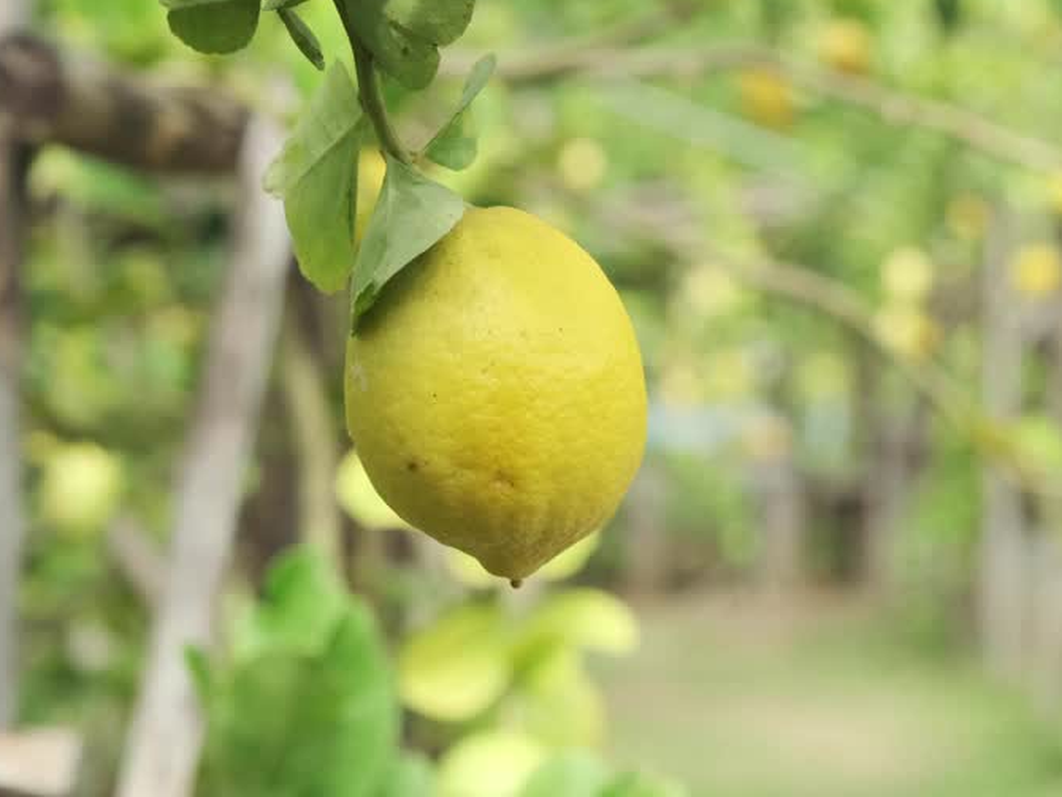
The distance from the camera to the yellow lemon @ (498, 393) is 0.64 m.
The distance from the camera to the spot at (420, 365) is 0.63 m.
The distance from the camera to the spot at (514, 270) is 0.64 m.
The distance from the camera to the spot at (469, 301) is 0.63 m.
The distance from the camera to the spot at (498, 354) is 0.63 m.
